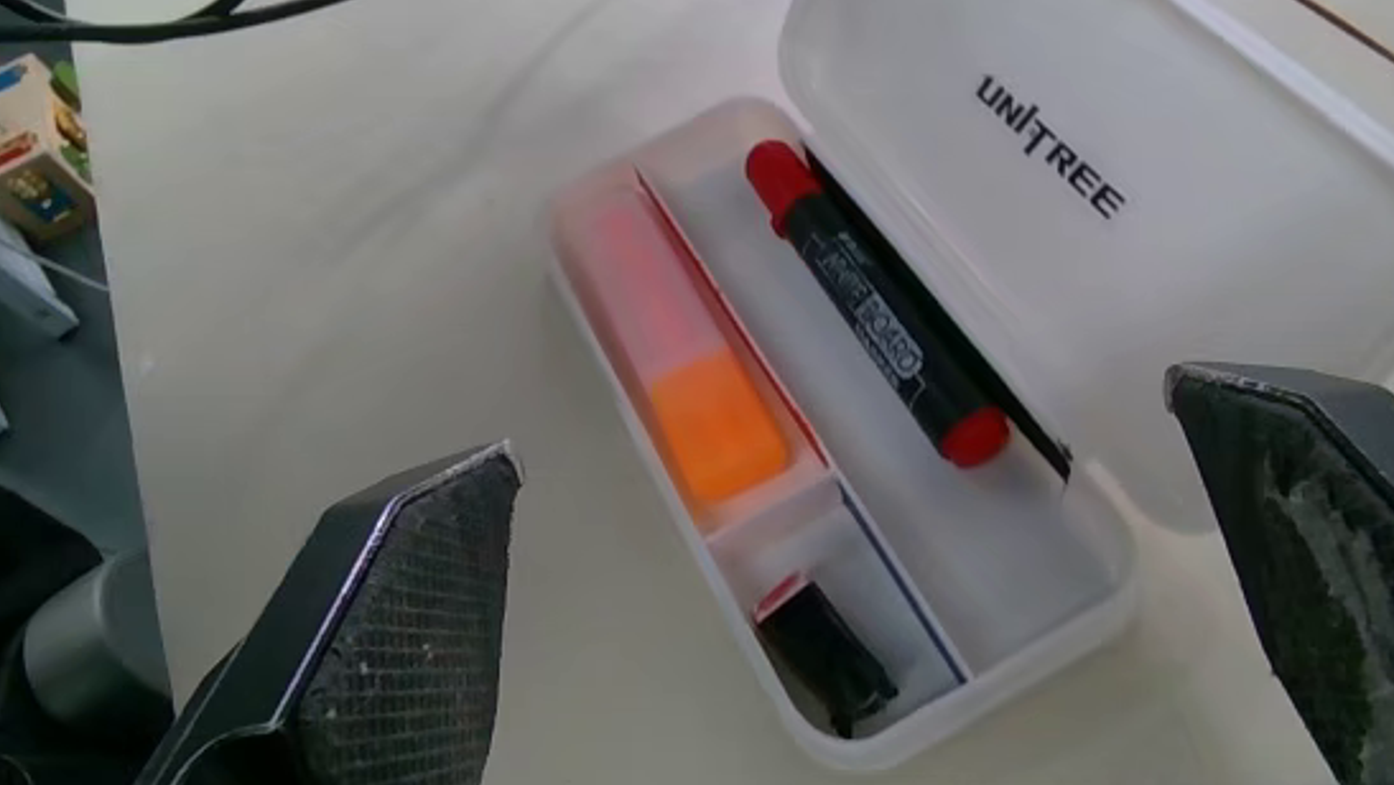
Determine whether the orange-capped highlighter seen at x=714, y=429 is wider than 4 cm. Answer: No
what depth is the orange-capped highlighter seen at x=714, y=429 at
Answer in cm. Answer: 25.1 cm
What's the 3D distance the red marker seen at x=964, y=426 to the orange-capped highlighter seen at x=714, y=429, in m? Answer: 0.061 m
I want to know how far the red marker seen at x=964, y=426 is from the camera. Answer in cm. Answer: 24.3 cm
